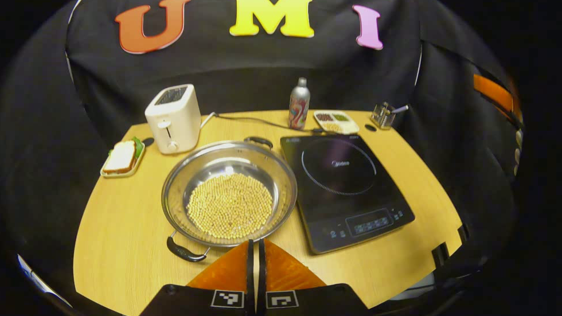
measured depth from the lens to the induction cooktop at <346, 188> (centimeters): 34.2
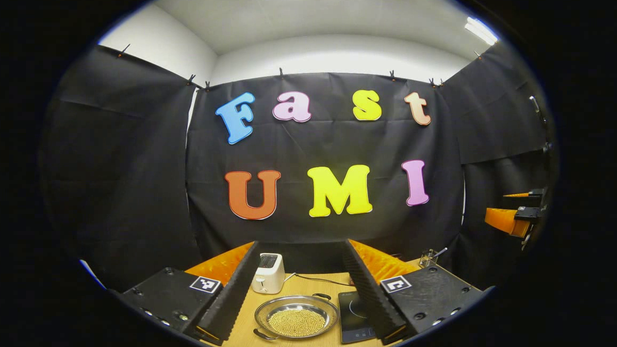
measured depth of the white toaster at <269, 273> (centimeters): 50.1
